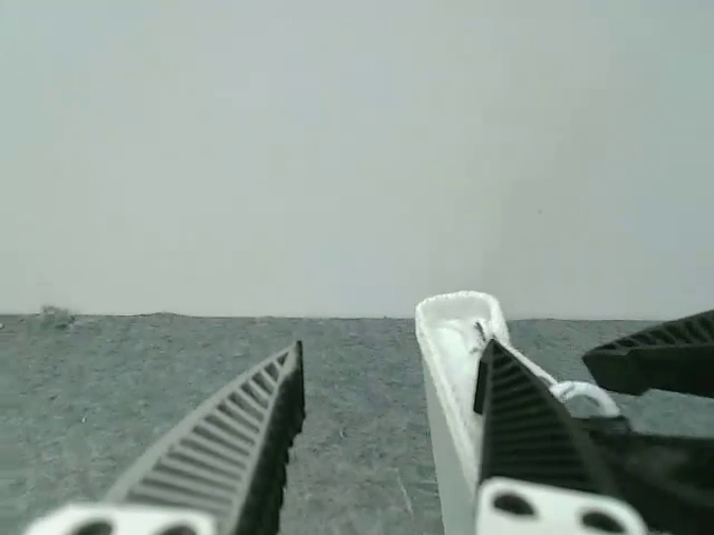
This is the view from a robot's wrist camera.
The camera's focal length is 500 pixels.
Input: What distance is the pale wall at (357, 145) from the camera at? No need to be exact.
Output: 47 cm
Input: The surface at (578, 506) and the surface at (107, 143): which is further from the camera?
Output: the surface at (107, 143)
Input: How much is the distance from the pale wall at (357, 145) to the surface at (634, 271)? No need to be exact.
Output: 32 cm
